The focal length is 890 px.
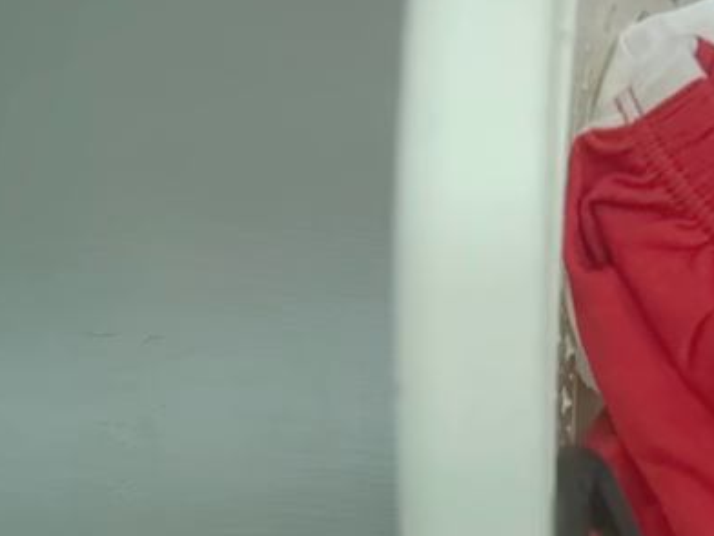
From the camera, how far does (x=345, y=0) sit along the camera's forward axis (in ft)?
0.840

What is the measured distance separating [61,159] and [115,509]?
0.093m

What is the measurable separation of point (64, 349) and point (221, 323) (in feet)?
0.131

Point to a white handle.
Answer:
[479,206]

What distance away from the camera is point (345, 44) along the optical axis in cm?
25.4

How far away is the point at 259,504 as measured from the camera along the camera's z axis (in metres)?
0.230

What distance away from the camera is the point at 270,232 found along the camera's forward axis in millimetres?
247

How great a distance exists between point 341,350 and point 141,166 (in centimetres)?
7.1

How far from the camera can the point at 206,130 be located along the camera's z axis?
0.835 feet

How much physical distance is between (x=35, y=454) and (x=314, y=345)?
2.98 inches

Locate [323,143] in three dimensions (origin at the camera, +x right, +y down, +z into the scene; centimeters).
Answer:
(-0.8, -3.2, 25.0)

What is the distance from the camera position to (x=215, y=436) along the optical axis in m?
0.234

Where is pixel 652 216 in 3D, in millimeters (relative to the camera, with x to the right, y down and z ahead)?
(57, -10, 169)

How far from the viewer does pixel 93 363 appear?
0.241 metres

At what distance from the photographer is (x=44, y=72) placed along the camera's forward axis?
261 millimetres
